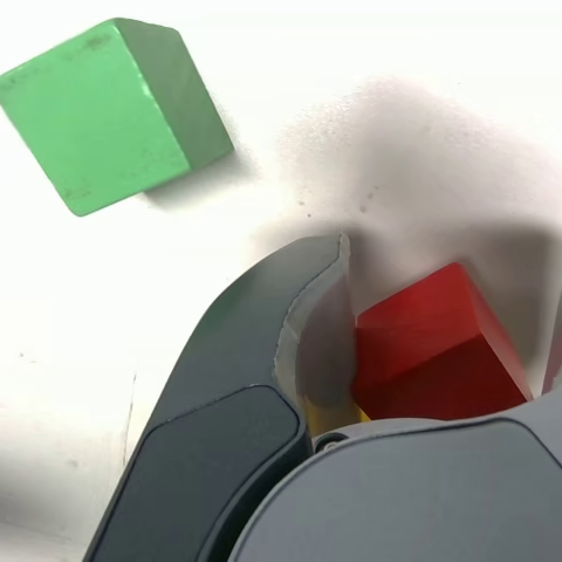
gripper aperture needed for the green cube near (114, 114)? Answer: 0.054 meters.
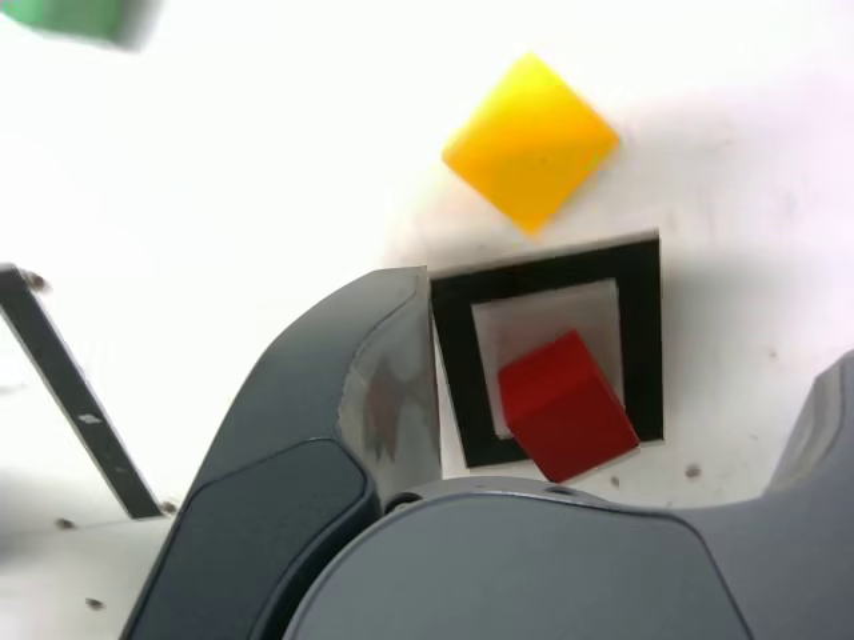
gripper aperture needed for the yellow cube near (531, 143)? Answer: 0.038 meters.
